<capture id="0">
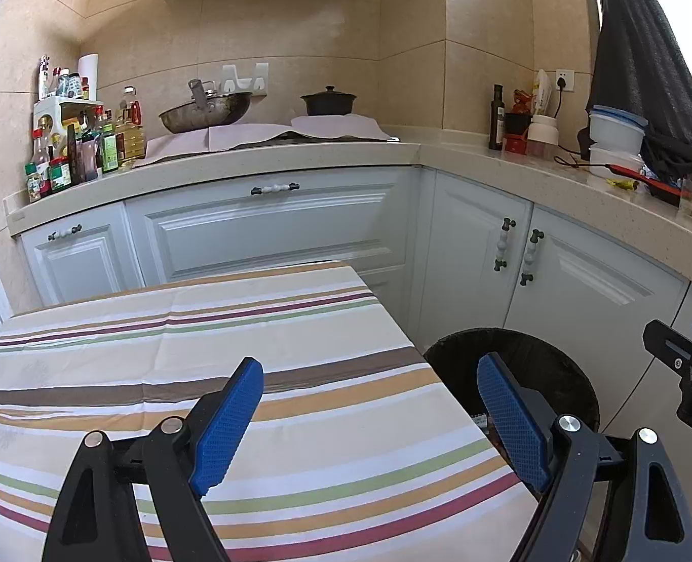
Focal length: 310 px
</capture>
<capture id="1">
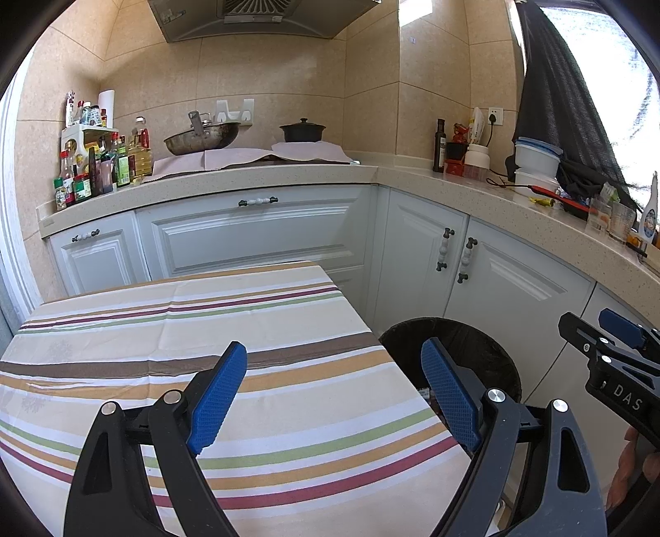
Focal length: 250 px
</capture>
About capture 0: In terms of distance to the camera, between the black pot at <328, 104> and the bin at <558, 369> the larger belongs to the black pot.
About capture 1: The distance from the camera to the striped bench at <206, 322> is 33.5cm.
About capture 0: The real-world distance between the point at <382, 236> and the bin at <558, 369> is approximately 61.8cm.
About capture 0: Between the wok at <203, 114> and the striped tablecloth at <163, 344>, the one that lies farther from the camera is the wok.
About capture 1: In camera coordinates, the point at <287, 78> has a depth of 97.5cm.
